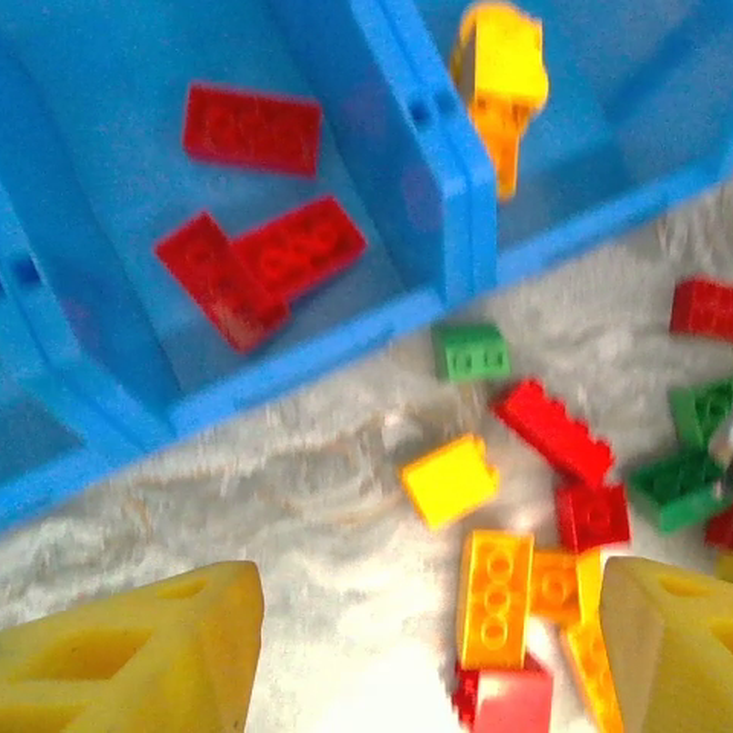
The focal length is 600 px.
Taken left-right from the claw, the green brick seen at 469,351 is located 2 centimetres to the right.
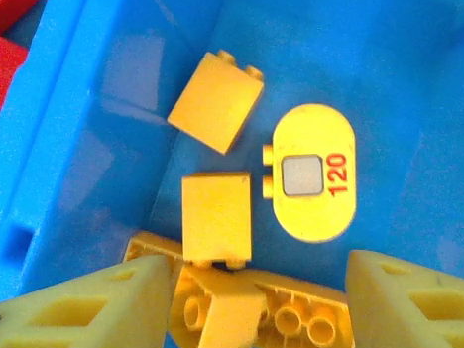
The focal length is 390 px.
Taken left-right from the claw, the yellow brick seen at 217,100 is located 2 centimetres to the left.
